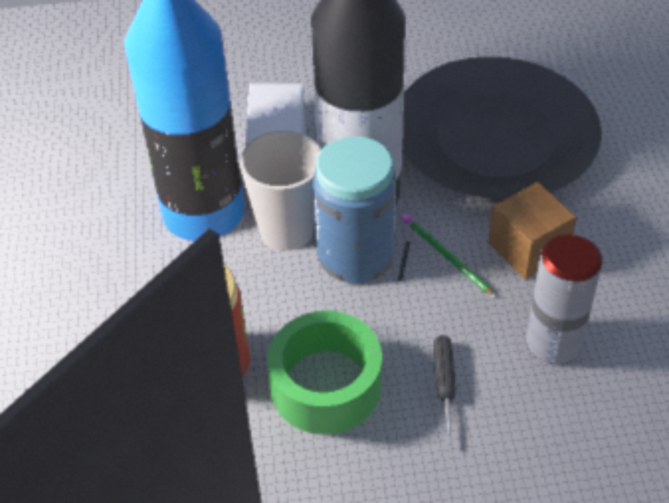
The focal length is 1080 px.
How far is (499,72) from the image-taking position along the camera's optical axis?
1268 mm

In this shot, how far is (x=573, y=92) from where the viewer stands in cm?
123.6

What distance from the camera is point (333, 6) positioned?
3.154 ft

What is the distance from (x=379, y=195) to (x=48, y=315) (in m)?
0.349

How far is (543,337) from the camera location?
3.265 feet

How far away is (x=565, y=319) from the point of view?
963mm

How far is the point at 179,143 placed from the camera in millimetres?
1022

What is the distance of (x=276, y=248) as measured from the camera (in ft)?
3.677

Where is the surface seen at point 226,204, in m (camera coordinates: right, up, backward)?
(-0.110, 0.048, -1.107)

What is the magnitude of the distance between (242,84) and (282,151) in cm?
22.2

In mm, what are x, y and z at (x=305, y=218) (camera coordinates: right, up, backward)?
(-29, 33, -1087)

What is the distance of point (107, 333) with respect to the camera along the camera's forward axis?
53.7 centimetres

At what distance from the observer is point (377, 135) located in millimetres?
1054

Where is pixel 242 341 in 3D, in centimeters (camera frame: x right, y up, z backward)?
(-8.3, -8.1, -98.5)

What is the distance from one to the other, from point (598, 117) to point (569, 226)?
0.199m
